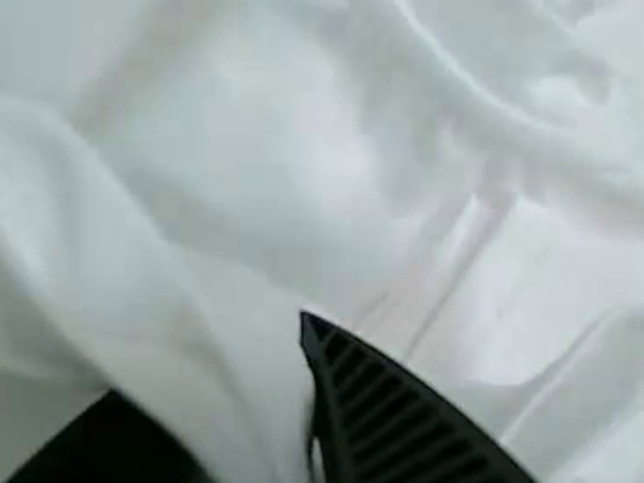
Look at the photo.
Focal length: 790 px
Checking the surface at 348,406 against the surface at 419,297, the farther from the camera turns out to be the surface at 419,297.
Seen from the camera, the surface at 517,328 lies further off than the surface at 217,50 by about 1.3 inches.
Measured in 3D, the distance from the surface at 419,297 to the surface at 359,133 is 1.8 inches.
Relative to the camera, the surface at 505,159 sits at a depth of 6.5 inches.
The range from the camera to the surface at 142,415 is 4.7 inches.
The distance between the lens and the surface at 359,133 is 6.5 inches.
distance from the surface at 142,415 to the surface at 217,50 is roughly 3.0 inches
